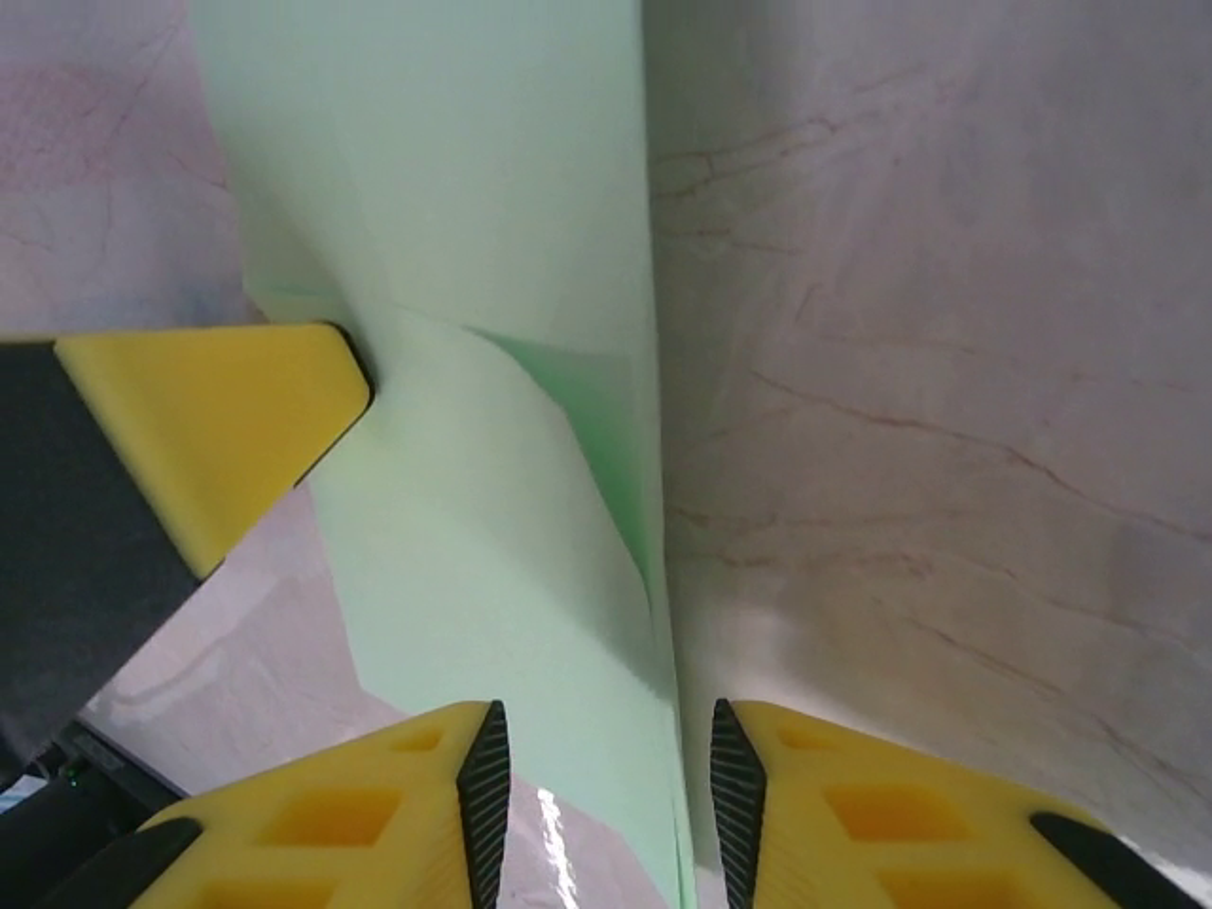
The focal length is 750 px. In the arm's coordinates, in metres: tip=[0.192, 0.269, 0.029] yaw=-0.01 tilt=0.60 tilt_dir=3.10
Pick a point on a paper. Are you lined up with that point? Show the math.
Paper: at (436, 160)
Where the gripper would land if it went straight down: (688, 646)
Offset right in the picture ≈ -0.039 m
Offset up in the picture ≈ 0.066 m
Picture right, in the arm's axes = (cos(yaw), sin(yaw)) = (cos(-0.01), sin(-0.01)) = (1.000, -0.010)
Picture up, in the arm's axes = (-sin(yaw), cos(yaw)) = (0.010, 1.000)
Move = offset right × picture right + offset up × picture up = -0.039 × (1.000, -0.010) + 0.066 × (0.010, 1.000) = (-0.038, 0.066) m
Target = tip + move = (0.192, 0.269) + (-0.038, 0.066) = (0.154, 0.335) m
Length of the move = √((-0.038)² + 0.066²) = 0.076 m
Lined up (within 0.02 m)? 0.076 ≥ 0.02, so no
